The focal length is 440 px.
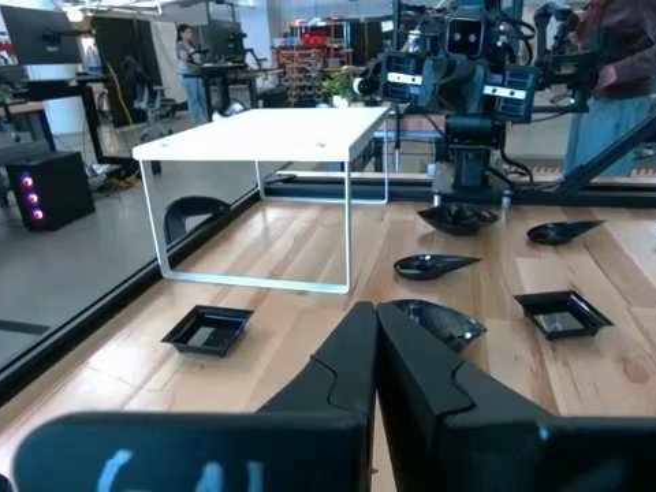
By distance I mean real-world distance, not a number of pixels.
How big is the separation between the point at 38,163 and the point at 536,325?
3587 mm

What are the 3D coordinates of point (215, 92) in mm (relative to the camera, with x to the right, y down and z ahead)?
(-1093, -1496, 4342)

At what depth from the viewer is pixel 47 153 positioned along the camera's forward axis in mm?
3474

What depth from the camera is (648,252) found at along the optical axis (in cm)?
52.3

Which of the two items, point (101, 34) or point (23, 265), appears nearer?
point (23, 265)

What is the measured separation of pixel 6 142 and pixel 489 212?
4.197 m

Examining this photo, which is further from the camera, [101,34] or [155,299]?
[101,34]

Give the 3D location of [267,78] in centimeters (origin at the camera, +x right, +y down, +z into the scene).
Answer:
(-60.2, -166.8, 443.7)

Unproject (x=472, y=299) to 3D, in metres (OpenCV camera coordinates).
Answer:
(0.148, 0.055, 0.449)

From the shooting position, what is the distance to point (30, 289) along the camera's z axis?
2446 millimetres

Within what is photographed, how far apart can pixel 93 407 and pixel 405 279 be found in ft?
1.055

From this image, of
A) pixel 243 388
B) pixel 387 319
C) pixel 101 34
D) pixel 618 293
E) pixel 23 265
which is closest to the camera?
pixel 387 319

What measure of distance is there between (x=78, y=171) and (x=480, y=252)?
3.596m

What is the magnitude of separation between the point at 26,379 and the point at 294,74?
4.373 metres

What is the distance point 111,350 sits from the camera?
40.3 cm

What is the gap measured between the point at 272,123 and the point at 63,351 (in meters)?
0.353

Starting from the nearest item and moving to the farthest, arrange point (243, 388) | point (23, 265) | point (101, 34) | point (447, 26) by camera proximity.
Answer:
1. point (243, 388)
2. point (447, 26)
3. point (23, 265)
4. point (101, 34)

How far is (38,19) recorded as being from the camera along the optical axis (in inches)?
135.78

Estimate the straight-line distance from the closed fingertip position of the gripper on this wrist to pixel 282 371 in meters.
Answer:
0.273

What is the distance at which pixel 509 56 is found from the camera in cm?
55.4

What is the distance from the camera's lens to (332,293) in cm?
47.8

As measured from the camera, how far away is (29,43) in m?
3.421

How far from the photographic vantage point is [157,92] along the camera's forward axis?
13.821 ft

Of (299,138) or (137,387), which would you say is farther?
(299,138)

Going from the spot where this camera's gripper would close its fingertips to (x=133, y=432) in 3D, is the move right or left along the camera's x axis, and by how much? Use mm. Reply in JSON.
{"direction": "left", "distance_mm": 28}

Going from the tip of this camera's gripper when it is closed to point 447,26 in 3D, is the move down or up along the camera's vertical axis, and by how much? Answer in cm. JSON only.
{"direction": "up", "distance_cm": 28.4}

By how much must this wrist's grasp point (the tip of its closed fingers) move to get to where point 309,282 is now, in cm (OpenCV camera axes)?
(-3.4, 2.1, 39.3)
